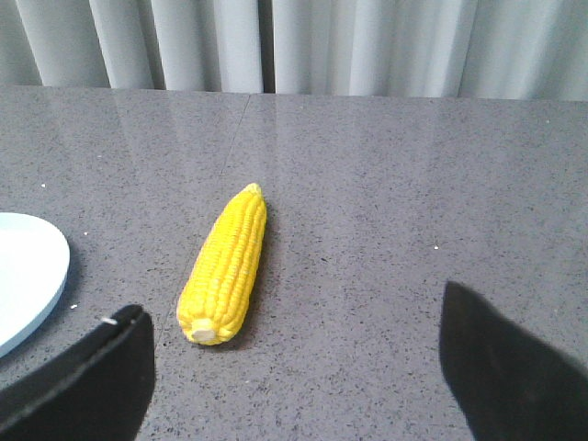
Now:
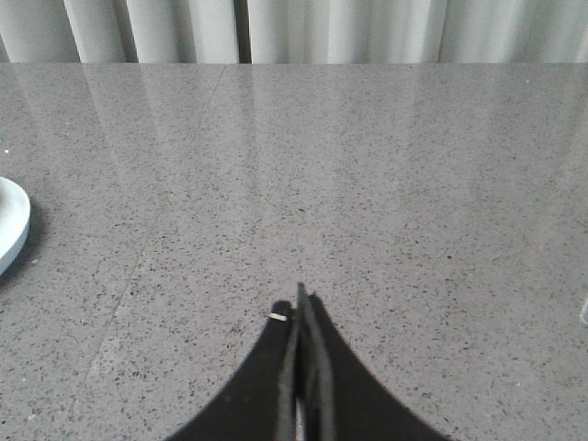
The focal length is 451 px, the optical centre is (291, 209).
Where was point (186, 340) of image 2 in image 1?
[216, 396]
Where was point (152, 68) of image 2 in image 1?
[179, 96]
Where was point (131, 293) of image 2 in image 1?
[164, 344]
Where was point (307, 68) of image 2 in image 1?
[329, 100]
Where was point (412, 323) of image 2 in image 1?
[429, 389]
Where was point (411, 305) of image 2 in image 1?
[428, 369]
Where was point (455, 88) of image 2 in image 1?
[475, 127]
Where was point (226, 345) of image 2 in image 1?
[253, 404]
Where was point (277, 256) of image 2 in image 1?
[300, 310]
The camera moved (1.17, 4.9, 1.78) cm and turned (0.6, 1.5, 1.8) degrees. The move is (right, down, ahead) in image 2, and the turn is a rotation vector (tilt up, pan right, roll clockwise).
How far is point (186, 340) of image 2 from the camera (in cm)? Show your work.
Match in image 1: (216, 396)
Lens distortion: small
With the camera's turn undone = (216, 396) rotated by (-0.6, -1.5, -1.8) degrees = (210, 405)
Parallax in y = 405 - 340 = 65 px
Pixels from centre = 405 - 209 = 196 px
Depth = (focal length × move down - pixels from centre × move ahead) / parallax = (451 × 4.9 - 196 × 1.78) / 65 = (2209.9 - 348.88) / 65 = 1861.02 / 65 = 28.6 cm
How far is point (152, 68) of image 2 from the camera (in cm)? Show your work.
Match in image 1: (179, 96)
Lens distortion: small
With the camera's turn undone = (179, 96) rotated by (-0.6, -1.5, -1.8) degrees = (163, 104)
Parallax in y = 104 - 68 = 36 px
Pixels from centre = 104 - 209 = -105 px
Depth = (focal length × move down - pixels from centre × move ahead) / parallax = (451 × 4.9 - (-105) × 1.78) / 36 = (2209.9 - (-186.9)) / 36 = 2396.8 / 36 = 66.6 cm
